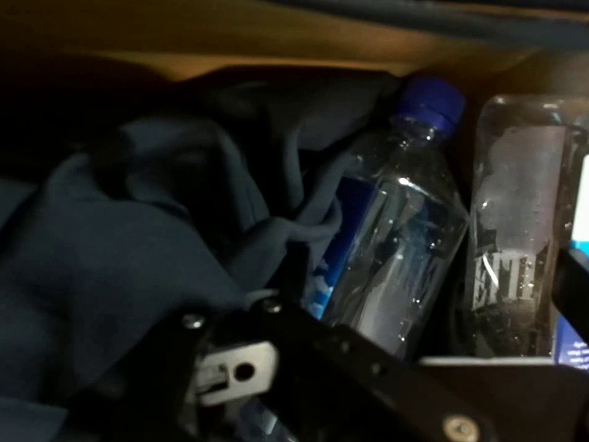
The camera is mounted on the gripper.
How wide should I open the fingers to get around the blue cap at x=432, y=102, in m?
0.028m
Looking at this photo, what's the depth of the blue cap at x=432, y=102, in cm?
19.3cm
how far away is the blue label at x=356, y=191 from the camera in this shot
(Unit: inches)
6.8in
